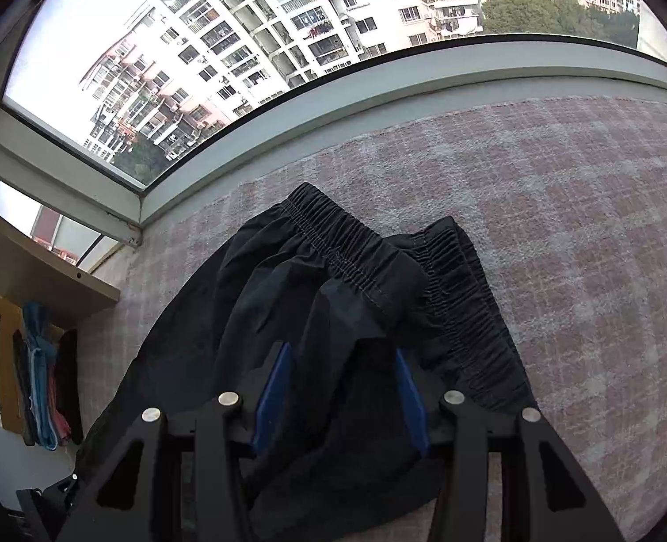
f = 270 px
Which one is deeper in the image, pixel [154, 235] or pixel [155, 111]? Reply in plain English.
Answer:
Checking pixel [155, 111] against pixel [154, 235], the farther from the camera turns out to be pixel [154, 235].
Estimate the distance from the camera to pixel [182, 269]. Reply in plain English.
Answer:
In this image, the depth of pixel [182, 269] is roughly 0.255 m.
distance pixel [565, 183] and pixel [298, 114]
Reply in plain English.
Answer:
Pixel [298, 114] lies at a distance from pixel [565, 183] of about 0.234 m.
Tell me how far into the scene pixel [565, 183] sits, measured from the camera. Reply in plain English.
Answer:
From the viewpoint of this photo, pixel [565, 183] is 0.121 m away.
depth from camera for pixel [298, 114]
Reply in plain English.
Answer:
Looking through the camera, pixel [298, 114] is about 0.231 m away.
From the camera, how far is pixel [237, 74]? Reply in plain English.
Answer:
The z-distance from the camera to pixel [237, 74] is 0.206 m.
how about pixel [290, 112], is it farther than 0.1 m from the camera
Reply YES or NO.
Answer:
YES
If you stretched a string from pixel [182, 269] straight to pixel [237, 74], how long would it be? Reply in plain English.
Answer:
Pixel [182, 269] and pixel [237, 74] are 0.209 m apart.
